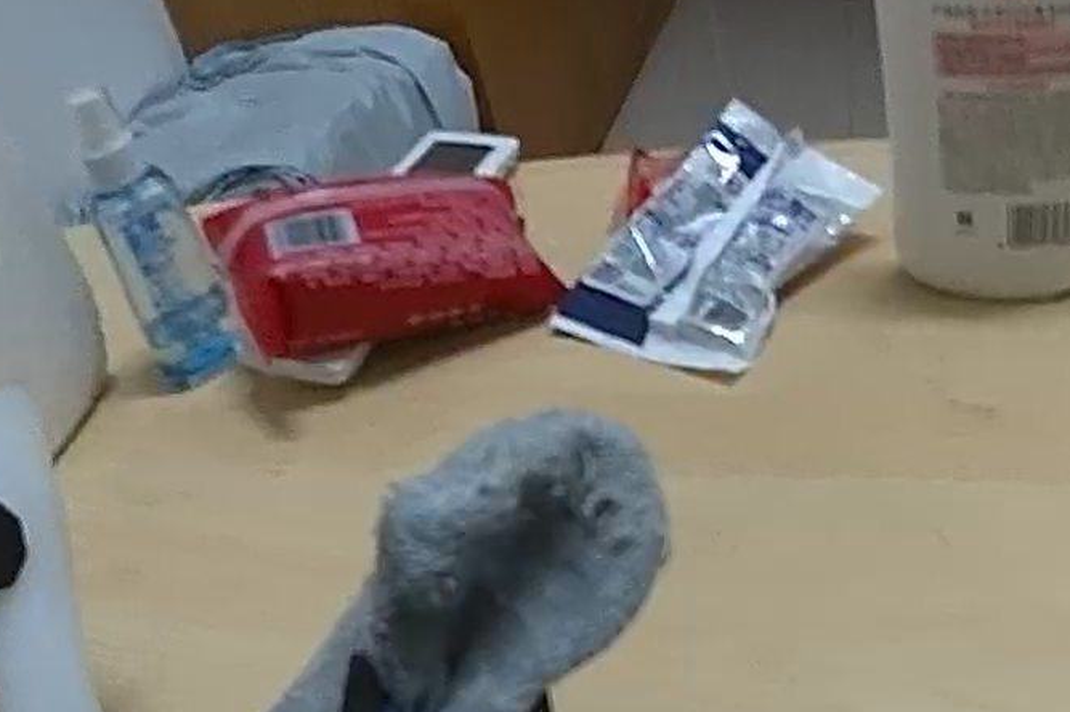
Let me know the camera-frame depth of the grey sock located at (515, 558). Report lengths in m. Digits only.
0.107
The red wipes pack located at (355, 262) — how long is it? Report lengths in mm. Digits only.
107
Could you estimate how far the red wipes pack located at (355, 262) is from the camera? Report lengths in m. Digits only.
0.334
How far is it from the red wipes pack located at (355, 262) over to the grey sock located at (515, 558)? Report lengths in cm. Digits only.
24.1
